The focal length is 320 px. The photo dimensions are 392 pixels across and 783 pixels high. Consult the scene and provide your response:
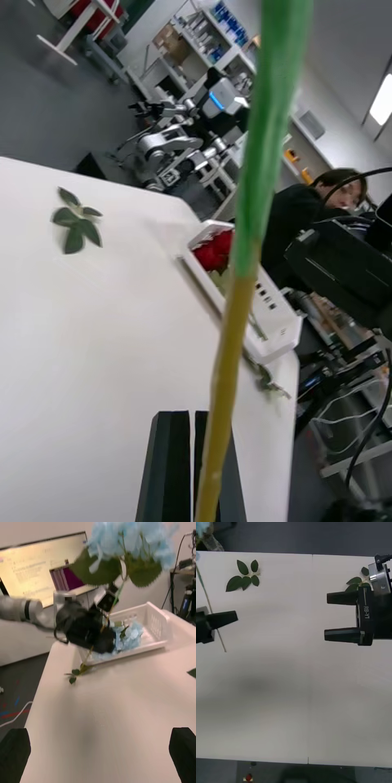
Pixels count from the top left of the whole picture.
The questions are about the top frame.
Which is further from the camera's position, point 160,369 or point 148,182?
point 148,182

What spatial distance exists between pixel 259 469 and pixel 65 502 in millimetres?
363

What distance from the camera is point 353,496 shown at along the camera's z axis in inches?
98.29

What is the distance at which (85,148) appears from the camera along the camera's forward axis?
283.6 cm

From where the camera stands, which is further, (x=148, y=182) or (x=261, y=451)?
(x=148, y=182)

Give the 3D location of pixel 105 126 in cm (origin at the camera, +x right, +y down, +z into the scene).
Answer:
(-101.4, -155.6, 365.7)

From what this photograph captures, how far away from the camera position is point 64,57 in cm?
402.4

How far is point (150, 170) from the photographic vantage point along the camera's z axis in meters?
2.34

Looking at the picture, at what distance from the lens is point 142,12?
19.814 ft

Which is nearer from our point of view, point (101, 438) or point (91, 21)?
point (101, 438)

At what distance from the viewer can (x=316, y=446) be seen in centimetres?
266.1

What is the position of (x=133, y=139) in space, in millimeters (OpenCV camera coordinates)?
(-675, -1364, 3555)

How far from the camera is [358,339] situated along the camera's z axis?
293.4cm

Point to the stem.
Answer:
(245,268)

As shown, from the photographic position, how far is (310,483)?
7.245ft

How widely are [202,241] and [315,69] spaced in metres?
5.91

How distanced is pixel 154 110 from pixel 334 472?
2978 millimetres

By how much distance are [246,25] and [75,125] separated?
4.34 metres
